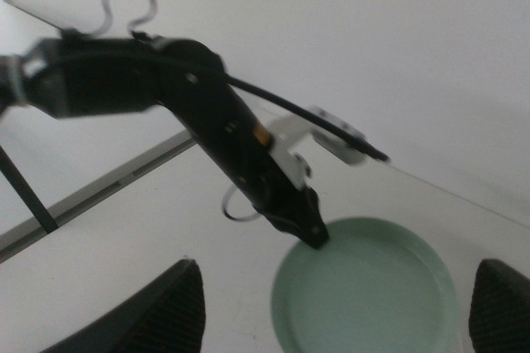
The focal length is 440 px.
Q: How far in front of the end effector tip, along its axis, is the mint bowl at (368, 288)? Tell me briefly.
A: Still 0.304 m.
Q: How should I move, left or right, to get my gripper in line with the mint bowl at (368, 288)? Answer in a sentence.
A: For the mint bowl at (368, 288), it's right.
